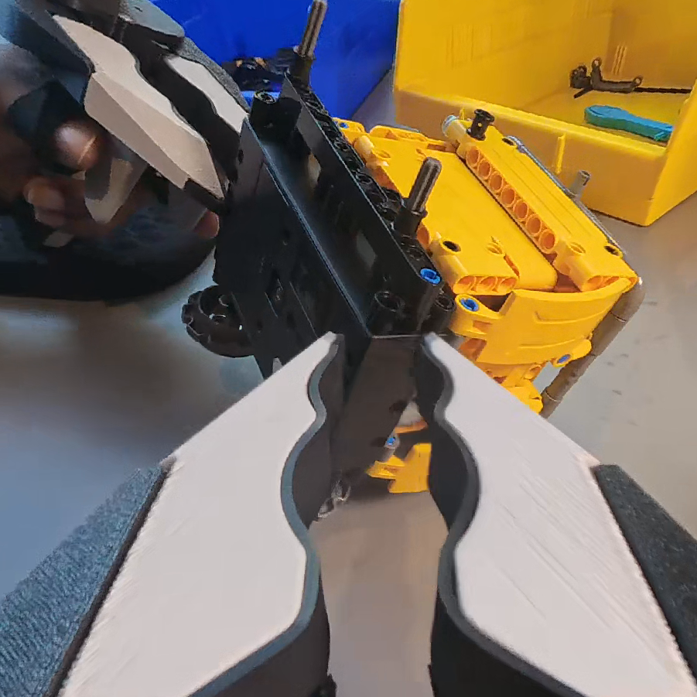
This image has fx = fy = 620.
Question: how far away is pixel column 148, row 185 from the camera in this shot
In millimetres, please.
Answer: 290 mm

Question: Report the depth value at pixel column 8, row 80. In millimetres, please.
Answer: 287 mm

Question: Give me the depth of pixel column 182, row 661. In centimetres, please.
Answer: 6.5 cm

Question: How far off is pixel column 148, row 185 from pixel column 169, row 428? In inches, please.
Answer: 4.3 in

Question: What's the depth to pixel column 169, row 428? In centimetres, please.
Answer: 26.9 cm

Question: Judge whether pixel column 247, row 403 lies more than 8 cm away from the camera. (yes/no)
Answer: Yes

